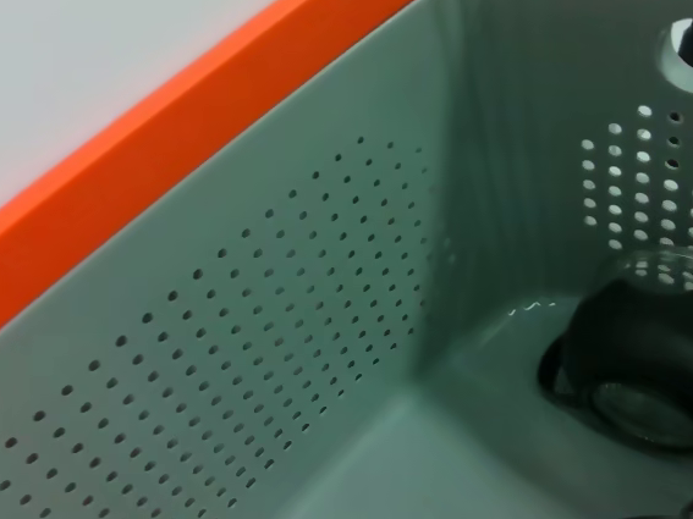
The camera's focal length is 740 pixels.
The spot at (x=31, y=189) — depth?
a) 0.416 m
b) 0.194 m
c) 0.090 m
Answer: b) 0.194 m
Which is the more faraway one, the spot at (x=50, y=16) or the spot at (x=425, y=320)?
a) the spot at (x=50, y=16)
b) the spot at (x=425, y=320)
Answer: b) the spot at (x=425, y=320)
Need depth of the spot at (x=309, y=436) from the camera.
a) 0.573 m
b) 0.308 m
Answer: b) 0.308 m
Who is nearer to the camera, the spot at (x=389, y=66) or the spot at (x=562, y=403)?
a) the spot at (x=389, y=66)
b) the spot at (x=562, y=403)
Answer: a) the spot at (x=389, y=66)
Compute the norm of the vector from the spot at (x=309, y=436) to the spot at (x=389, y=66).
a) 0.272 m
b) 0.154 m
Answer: b) 0.154 m
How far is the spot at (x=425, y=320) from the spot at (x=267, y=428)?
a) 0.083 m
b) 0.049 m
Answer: a) 0.083 m
